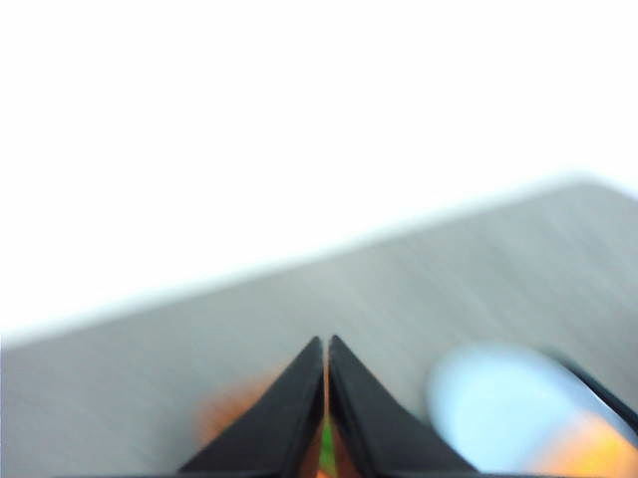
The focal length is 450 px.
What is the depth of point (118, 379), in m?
0.603
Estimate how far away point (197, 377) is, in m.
0.602
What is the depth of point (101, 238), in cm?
66.2
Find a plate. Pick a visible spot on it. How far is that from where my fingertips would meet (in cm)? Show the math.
Where the fingertips would meet: at (330, 348), depth ~ 12.3 cm
Plate: at (498, 403), depth ~ 55.9 cm
Ahead = object depth - fingertip depth = 55.9 - 12.3 = 43.6 cm
Right of the fingertips ~ 21.1 cm
Down from the fingertips ~ 17.3 cm
Distance = sqrt(ahead**2 + right**2 + down**2) = sqrt(43.6**2 + 21.1**2 + 17.3**2) = 51.4 cm
